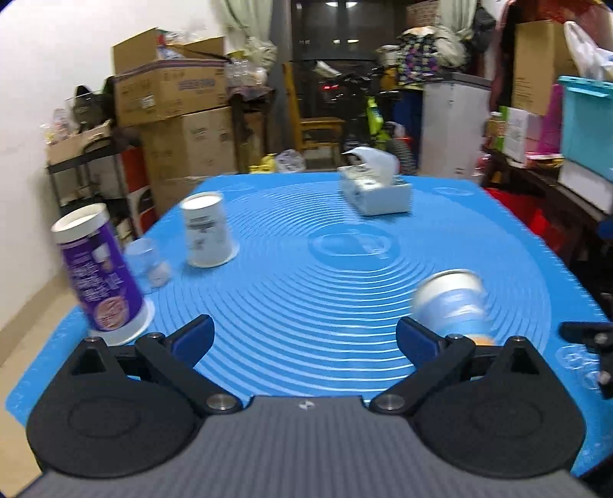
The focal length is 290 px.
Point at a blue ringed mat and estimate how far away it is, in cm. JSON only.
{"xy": [345, 276], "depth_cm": 31.7}
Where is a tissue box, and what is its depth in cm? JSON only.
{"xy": [376, 190], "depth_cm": 42.9}
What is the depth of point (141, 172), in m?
1.047
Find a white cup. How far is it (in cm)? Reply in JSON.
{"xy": [207, 230], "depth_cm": 31.8}
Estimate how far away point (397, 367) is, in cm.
20.7
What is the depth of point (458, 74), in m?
1.127
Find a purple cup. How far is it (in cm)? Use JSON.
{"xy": [102, 284], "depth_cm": 20.0}
